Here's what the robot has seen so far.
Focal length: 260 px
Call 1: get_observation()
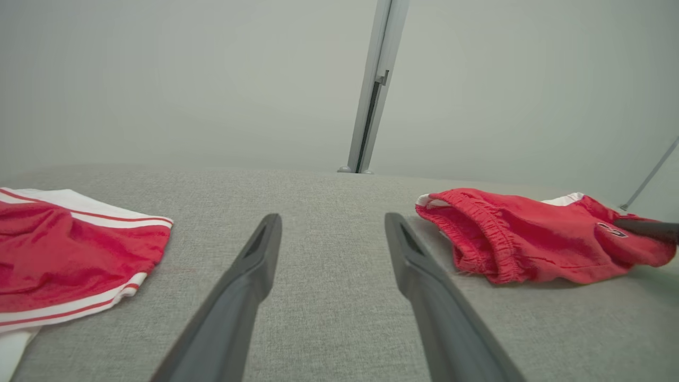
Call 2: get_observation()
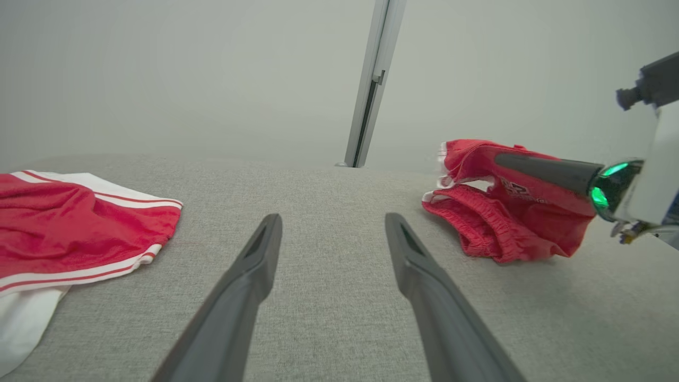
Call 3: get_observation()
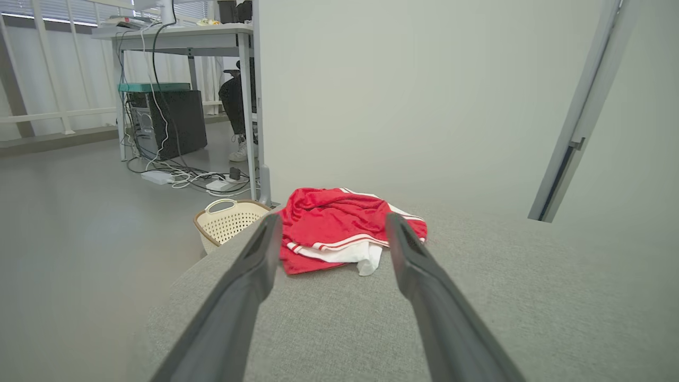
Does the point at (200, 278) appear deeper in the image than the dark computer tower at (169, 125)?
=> no
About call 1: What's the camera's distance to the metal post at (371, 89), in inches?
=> 25.5 inches
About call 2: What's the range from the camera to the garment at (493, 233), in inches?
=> 10.7 inches
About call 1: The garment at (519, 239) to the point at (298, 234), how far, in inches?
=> 8.1 inches
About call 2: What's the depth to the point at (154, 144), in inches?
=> 25.9 inches
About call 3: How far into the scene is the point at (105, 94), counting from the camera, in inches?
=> 86.9 inches
